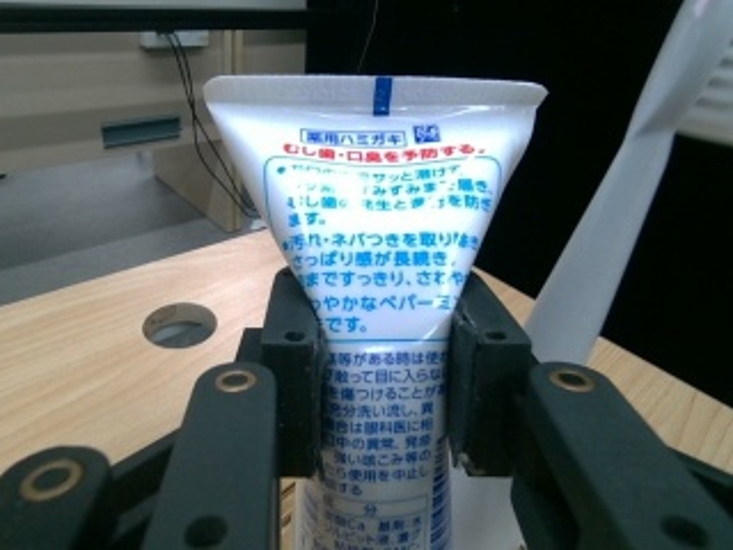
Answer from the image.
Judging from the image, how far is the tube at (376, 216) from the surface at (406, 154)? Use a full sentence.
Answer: A straight line from the tube at (376, 216) to the surface at (406, 154) would be 1.2 centimeters long.
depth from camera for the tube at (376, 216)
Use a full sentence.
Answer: The depth of the tube at (376, 216) is 8.5 centimeters.
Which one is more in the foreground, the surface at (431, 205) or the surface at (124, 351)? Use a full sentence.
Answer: In this photo, of the surface at (431, 205) and the surface at (124, 351), the one closer to the camera is the surface at (431, 205).
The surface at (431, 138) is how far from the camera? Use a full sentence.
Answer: The camera's distance to the surface at (431, 138) comes out to 8.8 centimeters.
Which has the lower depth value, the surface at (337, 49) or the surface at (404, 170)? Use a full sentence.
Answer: Between the surface at (404, 170) and the surface at (337, 49), the nearer to the camera turns out to be the surface at (404, 170).
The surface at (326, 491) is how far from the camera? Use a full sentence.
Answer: The surface at (326, 491) is at a depth of 8.9 centimeters.
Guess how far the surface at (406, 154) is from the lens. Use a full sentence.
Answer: The camera sees the surface at (406, 154) at a depth of 8.7 centimeters.
